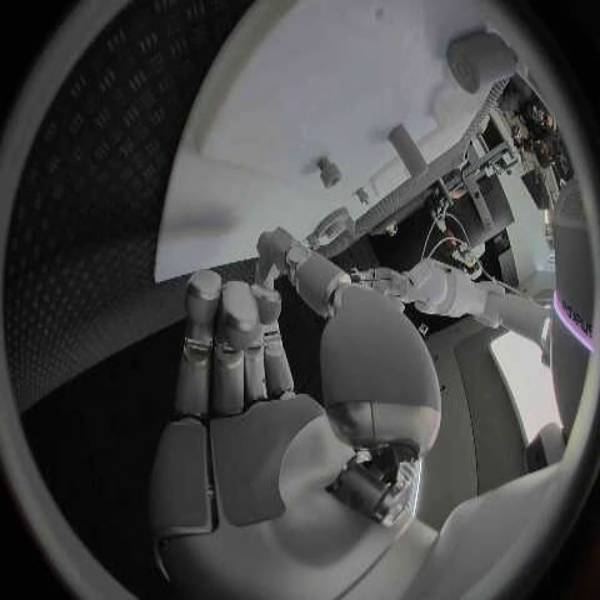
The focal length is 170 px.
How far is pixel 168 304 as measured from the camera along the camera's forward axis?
16.8 cm

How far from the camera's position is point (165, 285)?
13.6 centimetres

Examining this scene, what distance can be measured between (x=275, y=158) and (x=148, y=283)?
0.136m

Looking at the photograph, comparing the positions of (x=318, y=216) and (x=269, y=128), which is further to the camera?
(x=318, y=216)

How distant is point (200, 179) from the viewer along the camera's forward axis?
73mm

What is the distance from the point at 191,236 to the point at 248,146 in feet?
0.243

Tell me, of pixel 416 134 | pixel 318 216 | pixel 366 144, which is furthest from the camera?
pixel 318 216

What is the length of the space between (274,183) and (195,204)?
0.186ft

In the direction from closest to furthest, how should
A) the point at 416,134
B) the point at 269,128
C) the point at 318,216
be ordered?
the point at 269,128 < the point at 416,134 < the point at 318,216

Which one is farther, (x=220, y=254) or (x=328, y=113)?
(x=220, y=254)

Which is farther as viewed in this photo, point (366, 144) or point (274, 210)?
point (274, 210)

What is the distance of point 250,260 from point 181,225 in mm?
134

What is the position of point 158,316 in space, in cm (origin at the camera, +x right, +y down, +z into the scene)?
(-17.5, 1.8, 17.2)

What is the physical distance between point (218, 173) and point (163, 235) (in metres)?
0.050

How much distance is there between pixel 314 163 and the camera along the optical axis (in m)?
0.095

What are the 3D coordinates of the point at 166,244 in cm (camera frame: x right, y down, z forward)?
(-9.0, -3.1, 9.5)

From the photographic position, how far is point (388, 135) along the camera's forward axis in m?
0.099

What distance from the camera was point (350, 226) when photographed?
309 millimetres

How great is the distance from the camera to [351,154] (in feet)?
0.347

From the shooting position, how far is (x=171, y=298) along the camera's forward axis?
16.2cm

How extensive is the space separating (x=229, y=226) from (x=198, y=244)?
28mm

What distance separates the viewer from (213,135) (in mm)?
46

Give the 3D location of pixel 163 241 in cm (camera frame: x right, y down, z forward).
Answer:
(-9.0, -3.1, 9.1)
